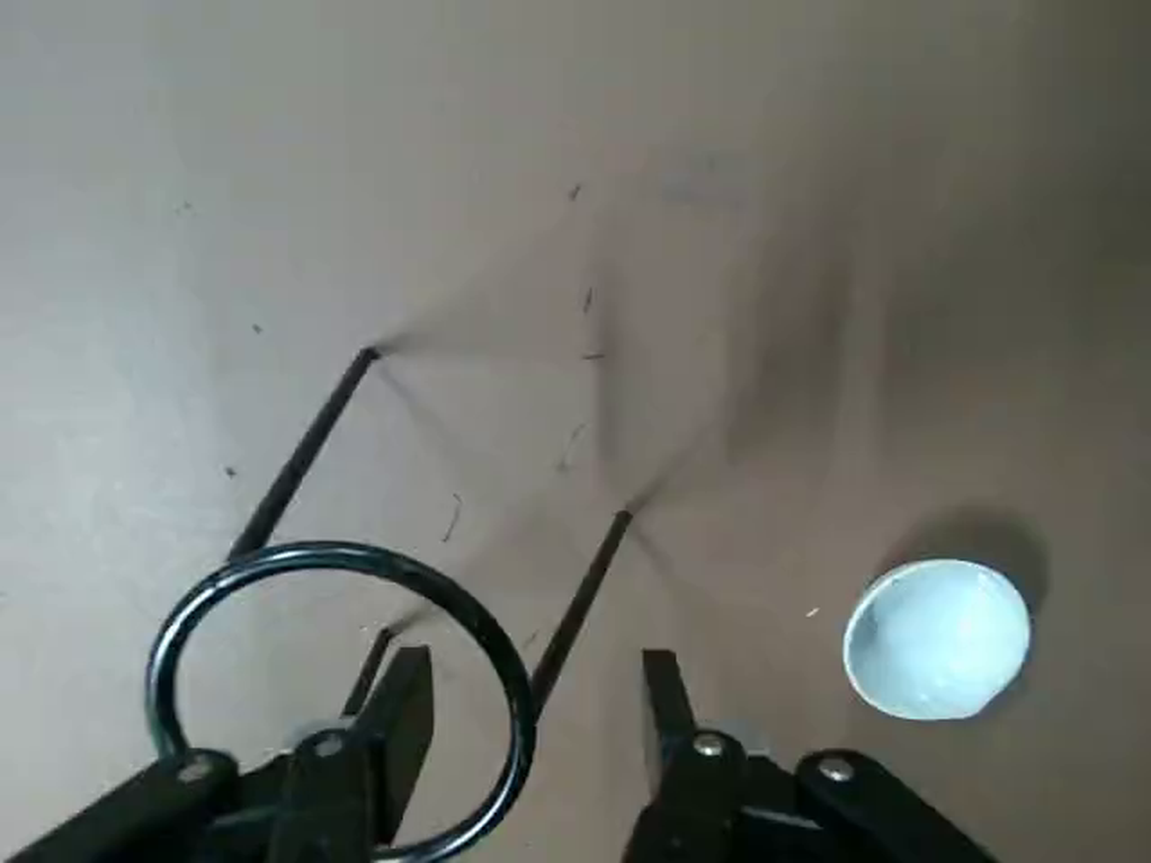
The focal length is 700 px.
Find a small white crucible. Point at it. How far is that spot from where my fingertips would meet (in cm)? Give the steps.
Where the fingertips would meet: pixel (539, 678), depth ~ 15.6 cm
Small white crucible: pixel (937, 639), depth ~ 26.7 cm
Forward = object depth - fingertip depth = 26.7 - 15.6 = 11.1 cm
Right of the fingertips ~ 14.7 cm
Down from the fingertips ~ 2.4 cm
Total distance = sqrt(forward**2 + right**2 + down**2) = sqrt(11.1**2 + 14.7**2 + 2.4**2) = 18.6 cm
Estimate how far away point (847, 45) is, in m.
0.216
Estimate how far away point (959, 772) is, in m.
0.291
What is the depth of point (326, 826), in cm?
8.1
